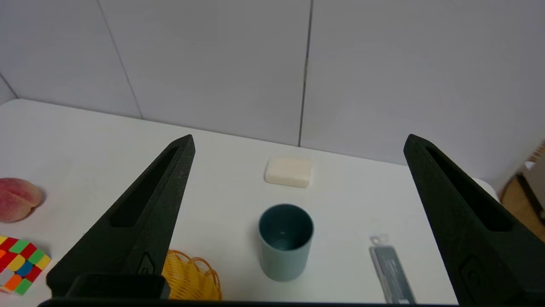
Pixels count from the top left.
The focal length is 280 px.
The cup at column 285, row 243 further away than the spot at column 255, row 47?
no

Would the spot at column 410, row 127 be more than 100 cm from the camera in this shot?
no

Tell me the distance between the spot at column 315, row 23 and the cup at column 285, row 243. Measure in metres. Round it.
0.35 m

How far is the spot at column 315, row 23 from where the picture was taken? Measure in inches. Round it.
17 in

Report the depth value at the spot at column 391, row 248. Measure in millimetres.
435 mm

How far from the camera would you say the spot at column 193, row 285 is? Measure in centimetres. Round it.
37 cm

